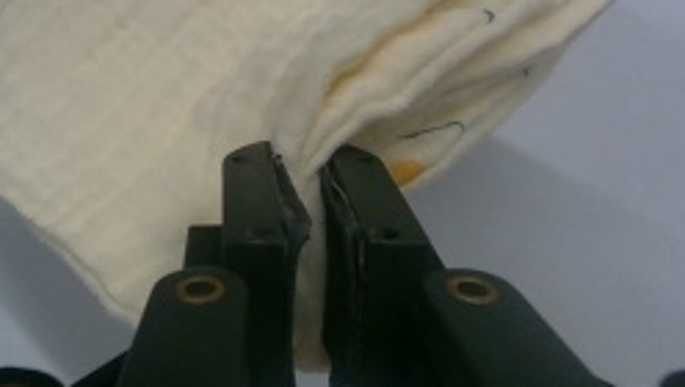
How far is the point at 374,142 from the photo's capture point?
0.404ft

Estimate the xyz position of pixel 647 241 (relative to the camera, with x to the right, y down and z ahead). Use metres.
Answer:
(0.094, 0.015, 0.206)

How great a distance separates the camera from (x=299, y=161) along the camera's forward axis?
10.6 centimetres

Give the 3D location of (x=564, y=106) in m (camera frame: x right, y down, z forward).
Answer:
(0.079, -0.032, 0.231)

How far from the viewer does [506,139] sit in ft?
0.738

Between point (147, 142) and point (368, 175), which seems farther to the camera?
point (147, 142)

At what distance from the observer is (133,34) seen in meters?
0.137

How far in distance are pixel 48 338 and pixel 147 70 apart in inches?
4.50

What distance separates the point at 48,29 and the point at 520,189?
0.519 ft

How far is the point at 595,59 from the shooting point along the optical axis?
9.48 inches

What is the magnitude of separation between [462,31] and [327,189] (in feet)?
0.137

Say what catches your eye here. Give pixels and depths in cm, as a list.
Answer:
- folded cloth (269, 4): 13.3 cm

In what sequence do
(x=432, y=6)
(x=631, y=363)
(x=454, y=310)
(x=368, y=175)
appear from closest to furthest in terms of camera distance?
(x=454, y=310)
(x=368, y=175)
(x=432, y=6)
(x=631, y=363)

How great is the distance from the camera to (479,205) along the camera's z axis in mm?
214

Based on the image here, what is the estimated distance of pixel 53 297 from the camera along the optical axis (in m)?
0.201

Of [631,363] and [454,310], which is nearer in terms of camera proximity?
[454,310]

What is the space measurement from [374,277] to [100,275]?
6.1 centimetres

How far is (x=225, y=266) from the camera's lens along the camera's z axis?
0.077m
